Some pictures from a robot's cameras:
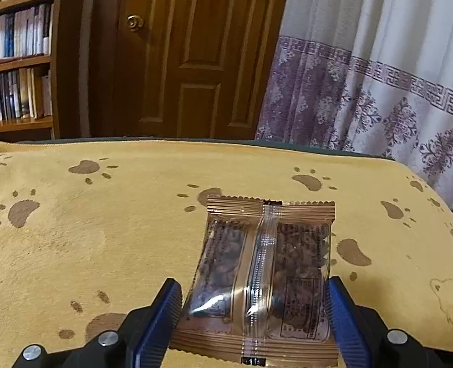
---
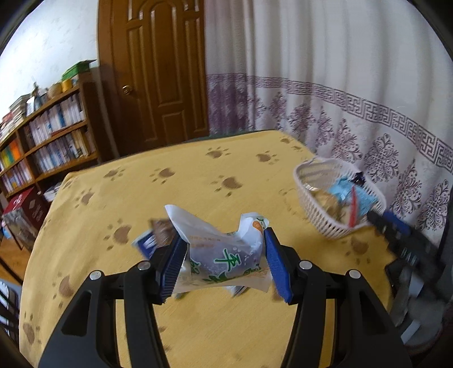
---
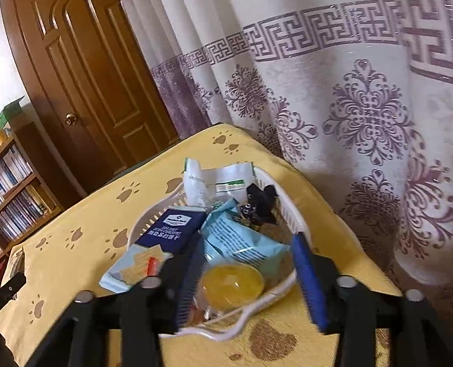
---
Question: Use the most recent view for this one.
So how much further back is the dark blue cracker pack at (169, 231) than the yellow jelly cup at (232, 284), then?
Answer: 7.2 cm.

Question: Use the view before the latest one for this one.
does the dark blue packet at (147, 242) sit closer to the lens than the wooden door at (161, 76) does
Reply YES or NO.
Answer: YES.

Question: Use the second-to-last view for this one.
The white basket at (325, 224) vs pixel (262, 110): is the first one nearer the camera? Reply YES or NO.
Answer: YES.

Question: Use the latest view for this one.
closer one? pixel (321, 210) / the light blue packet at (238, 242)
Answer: The light blue packet at (238, 242).

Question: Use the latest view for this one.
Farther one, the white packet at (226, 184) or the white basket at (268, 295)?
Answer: The white packet.

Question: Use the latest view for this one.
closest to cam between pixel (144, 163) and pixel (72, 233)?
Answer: Pixel (72, 233).

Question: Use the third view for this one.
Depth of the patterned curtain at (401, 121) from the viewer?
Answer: 20.1 cm.

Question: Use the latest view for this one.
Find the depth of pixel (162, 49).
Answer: 82.8 cm.

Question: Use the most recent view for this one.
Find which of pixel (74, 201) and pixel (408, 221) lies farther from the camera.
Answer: Pixel (74, 201).

